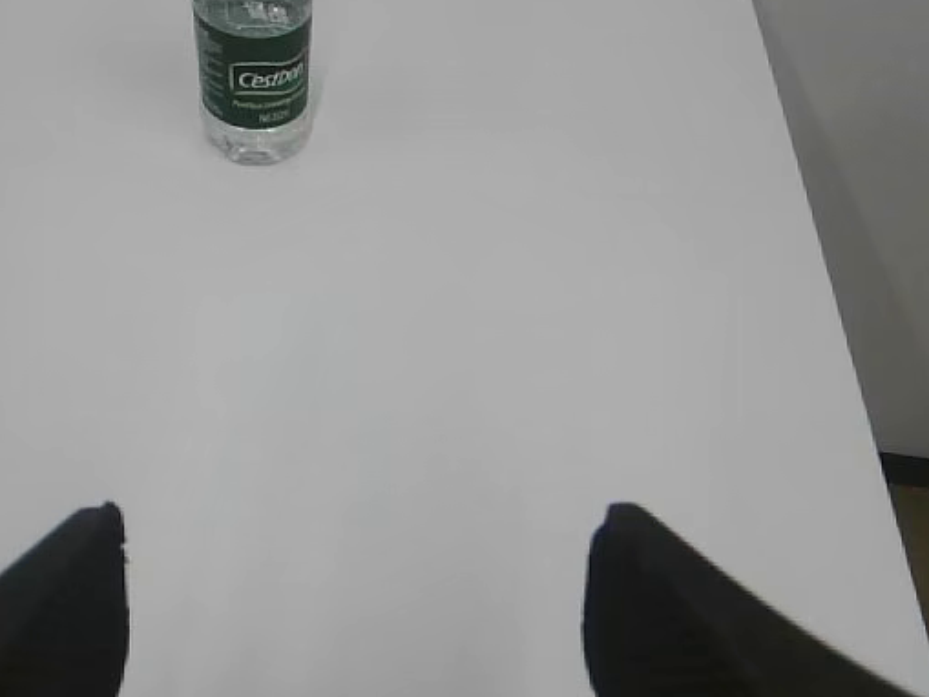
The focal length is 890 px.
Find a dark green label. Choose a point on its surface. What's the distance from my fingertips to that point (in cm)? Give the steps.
Where the fingertips would meet: pixel (353, 536), depth ≈ 12.1 cm
Dark green label: pixel (254, 79), depth ≈ 44.2 cm
Forward = object depth - fingertip depth = 44.2 - 12.1 = 32.1 cm
Right of the fingertips ≈ -5.2 cm
Down from the fingertips ≈ -15.8 cm
Straight-line distance = √(forward² + right² + down²) = √(32.1² + (-5.2)² + (-15.8)²) = 36.2 cm
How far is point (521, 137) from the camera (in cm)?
51.9
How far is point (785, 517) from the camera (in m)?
0.382
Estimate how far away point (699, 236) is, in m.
0.480
